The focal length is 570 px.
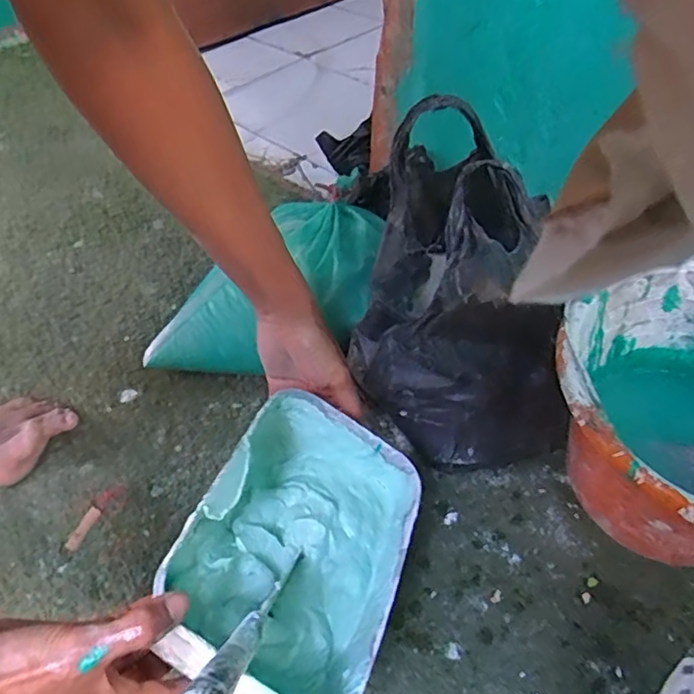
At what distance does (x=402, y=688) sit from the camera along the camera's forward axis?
1.358 feet

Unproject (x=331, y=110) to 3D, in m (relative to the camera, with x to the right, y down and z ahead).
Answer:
(-0.034, -0.530, 1.280)

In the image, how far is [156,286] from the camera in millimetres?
691

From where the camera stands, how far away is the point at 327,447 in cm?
46.8

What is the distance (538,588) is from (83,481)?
1.324ft

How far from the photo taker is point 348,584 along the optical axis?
403 millimetres

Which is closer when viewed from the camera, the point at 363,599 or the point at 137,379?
the point at 363,599

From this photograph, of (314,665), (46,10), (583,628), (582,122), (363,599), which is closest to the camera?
(46,10)

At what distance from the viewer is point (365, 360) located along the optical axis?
517mm

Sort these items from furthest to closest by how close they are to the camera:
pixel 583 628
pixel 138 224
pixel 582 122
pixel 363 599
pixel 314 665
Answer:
pixel 138 224, pixel 582 122, pixel 583 628, pixel 363 599, pixel 314 665

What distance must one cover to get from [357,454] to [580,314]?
0.207 meters

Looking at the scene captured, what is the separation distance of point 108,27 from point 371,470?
34.4 centimetres

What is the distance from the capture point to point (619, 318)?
491mm

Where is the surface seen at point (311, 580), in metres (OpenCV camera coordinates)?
(-0.025, 0.162, 0.397)

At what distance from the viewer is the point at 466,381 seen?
0.462m

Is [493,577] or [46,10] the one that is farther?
[493,577]

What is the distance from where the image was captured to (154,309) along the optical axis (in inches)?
26.13

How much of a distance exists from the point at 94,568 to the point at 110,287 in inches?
13.55

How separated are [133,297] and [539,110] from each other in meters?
0.483

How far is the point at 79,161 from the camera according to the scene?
85.3 cm

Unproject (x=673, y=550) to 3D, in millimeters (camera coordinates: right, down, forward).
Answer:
(250, 156, 439)

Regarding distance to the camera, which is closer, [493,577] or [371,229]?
[493,577]

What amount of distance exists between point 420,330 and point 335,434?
108mm
